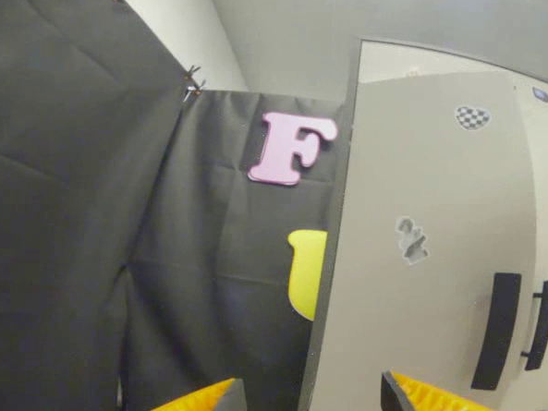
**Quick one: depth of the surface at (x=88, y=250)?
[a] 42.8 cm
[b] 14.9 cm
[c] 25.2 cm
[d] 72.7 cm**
[d] 72.7 cm

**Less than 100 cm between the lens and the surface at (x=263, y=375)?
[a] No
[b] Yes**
[b] Yes

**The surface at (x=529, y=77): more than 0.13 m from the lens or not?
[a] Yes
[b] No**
[a] Yes

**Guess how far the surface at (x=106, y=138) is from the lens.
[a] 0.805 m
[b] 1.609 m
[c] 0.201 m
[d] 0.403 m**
[a] 0.805 m

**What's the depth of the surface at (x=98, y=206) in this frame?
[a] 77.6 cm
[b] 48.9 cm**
[a] 77.6 cm

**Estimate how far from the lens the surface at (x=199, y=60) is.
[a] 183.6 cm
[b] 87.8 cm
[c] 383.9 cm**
[a] 183.6 cm

